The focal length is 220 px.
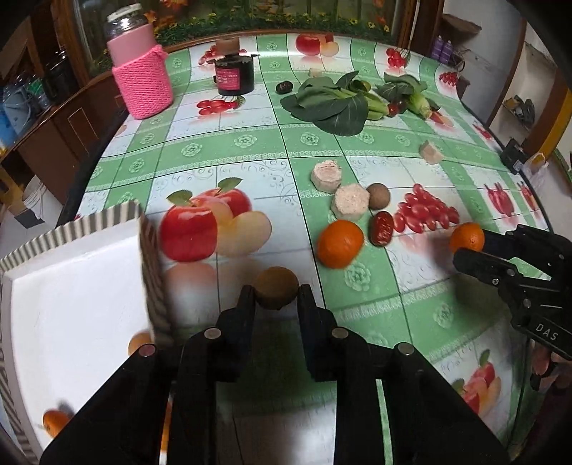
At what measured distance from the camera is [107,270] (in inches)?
5.30

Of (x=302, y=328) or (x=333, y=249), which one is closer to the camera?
(x=302, y=328)

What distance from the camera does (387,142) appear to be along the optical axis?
222mm

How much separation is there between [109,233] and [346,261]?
17.5cm

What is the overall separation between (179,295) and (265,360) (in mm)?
72

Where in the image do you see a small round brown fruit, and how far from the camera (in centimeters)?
(276,288), 10.9 centimeters

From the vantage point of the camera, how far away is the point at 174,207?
0.173m

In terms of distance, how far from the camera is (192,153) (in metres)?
0.207

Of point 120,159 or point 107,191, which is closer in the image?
point 107,191

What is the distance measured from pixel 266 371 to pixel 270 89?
351 millimetres

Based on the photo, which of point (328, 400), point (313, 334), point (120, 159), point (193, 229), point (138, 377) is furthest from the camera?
point (120, 159)

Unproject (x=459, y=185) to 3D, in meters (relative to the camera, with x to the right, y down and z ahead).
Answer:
(0.226, -0.061, 0.196)

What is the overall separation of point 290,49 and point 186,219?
1.310 feet

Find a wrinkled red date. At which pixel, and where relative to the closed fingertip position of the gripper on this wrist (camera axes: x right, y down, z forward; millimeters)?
(383, 229), offset (79, -39, 18)

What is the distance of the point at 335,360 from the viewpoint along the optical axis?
0.222ft

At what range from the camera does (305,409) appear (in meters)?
0.102

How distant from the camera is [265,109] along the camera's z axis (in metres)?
0.251

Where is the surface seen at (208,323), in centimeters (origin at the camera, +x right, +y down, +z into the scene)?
(-4.3, 5.7, 12.9)

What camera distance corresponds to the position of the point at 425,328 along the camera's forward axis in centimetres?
12.4
